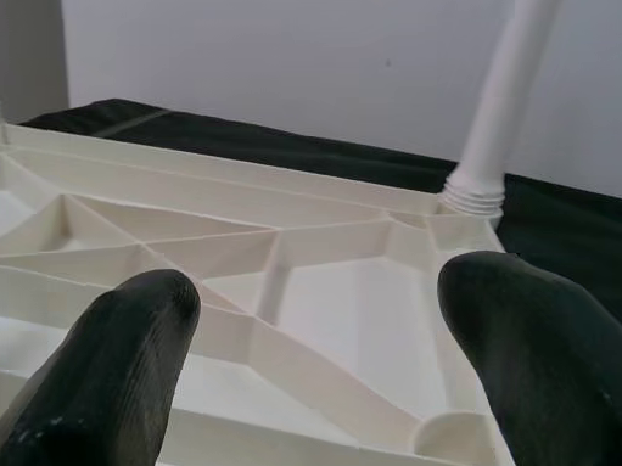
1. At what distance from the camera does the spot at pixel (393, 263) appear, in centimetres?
36.0 cm.
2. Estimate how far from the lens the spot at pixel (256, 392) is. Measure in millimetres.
242 mm.
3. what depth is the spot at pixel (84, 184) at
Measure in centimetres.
38.1 cm.
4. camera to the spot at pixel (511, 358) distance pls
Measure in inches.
3.1 in.
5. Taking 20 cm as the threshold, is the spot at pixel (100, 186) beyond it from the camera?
Yep.
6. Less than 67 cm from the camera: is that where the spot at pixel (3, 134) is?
Yep.
